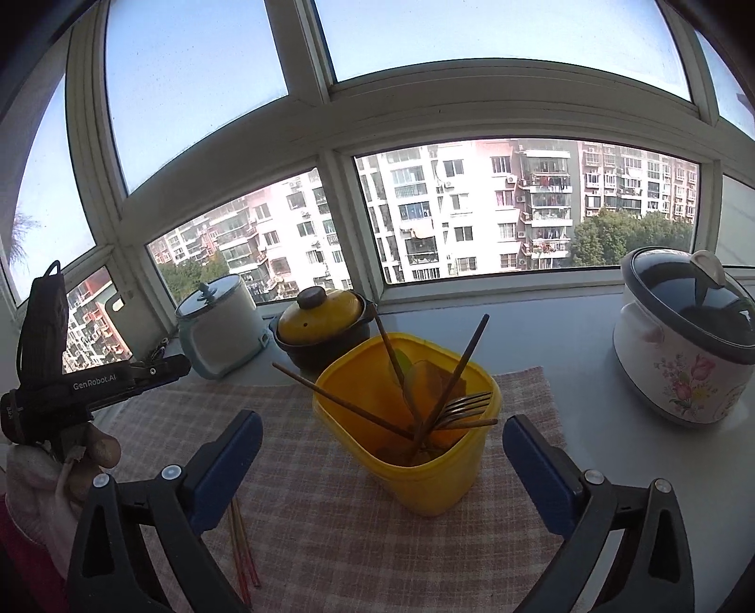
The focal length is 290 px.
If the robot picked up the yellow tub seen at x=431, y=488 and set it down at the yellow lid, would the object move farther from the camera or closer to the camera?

farther

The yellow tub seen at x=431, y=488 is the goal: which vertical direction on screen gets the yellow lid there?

down

